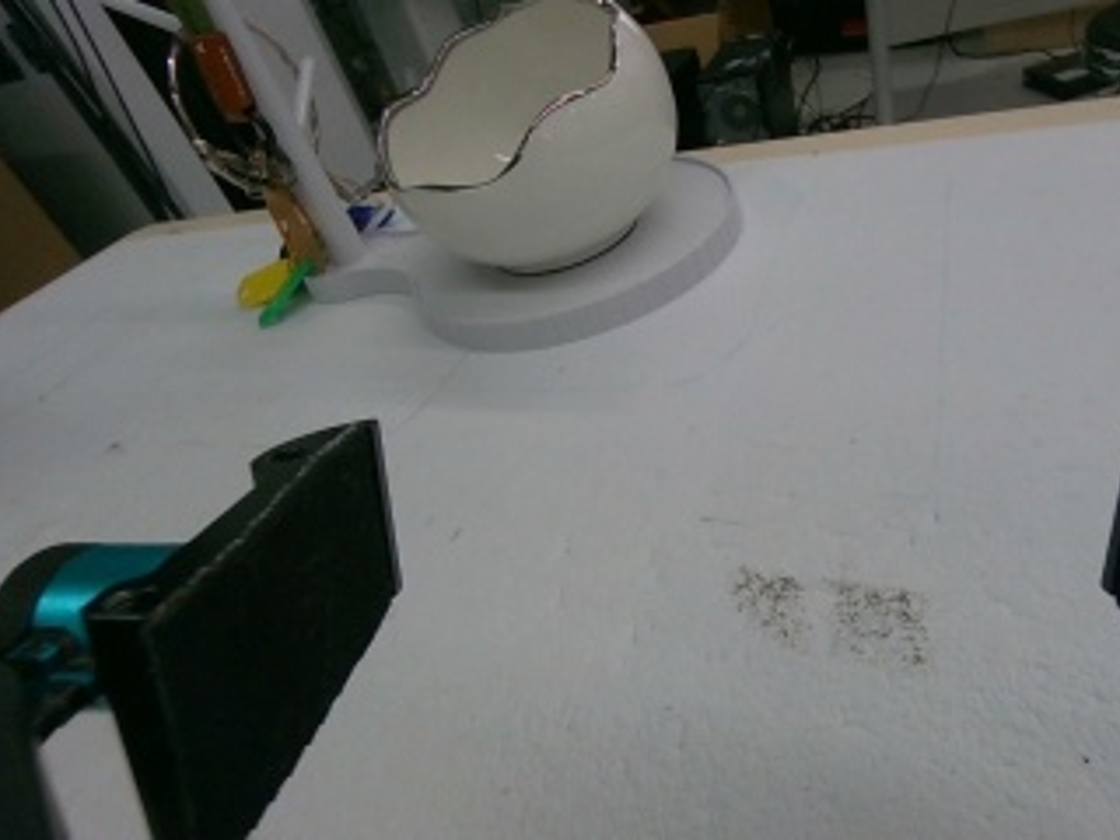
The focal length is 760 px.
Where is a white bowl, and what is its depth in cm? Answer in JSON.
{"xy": [526, 141], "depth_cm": 28.9}
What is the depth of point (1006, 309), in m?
0.269
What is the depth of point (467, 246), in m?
0.328
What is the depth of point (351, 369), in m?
0.358
